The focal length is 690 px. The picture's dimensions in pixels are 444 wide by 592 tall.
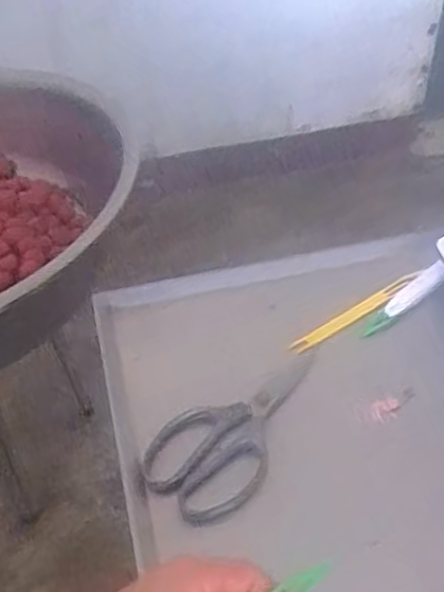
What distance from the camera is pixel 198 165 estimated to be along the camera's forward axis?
197.5cm

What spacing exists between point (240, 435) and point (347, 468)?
3.64 inches

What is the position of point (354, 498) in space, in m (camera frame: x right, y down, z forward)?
(0.106, 0.162, 0.555)

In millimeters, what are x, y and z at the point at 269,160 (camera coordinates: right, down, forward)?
(140, -400, 2034)

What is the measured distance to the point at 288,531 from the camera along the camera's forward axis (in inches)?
21.02

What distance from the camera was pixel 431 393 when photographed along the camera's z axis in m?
0.611

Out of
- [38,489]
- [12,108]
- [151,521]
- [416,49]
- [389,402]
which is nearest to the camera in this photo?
[151,521]

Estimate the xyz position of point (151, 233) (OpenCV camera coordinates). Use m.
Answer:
(-0.198, -0.174, 1.912)

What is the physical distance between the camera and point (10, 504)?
53.17 inches

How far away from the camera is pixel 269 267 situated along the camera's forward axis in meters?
0.726

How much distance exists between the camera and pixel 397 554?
1.708 ft

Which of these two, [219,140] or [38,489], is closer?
[38,489]

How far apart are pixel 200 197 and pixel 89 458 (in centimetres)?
81.2

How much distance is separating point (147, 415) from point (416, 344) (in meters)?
0.260

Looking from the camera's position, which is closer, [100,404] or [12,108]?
[12,108]

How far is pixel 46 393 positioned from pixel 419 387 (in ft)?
3.501

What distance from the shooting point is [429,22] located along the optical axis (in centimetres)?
201.7

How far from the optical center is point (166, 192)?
194.1cm

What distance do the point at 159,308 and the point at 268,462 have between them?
20.6 cm

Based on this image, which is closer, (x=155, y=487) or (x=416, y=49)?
(x=155, y=487)

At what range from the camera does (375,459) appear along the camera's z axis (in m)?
0.578

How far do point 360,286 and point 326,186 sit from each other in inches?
54.16

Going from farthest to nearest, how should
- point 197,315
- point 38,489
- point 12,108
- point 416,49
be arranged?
point 416,49 > point 38,489 > point 12,108 > point 197,315
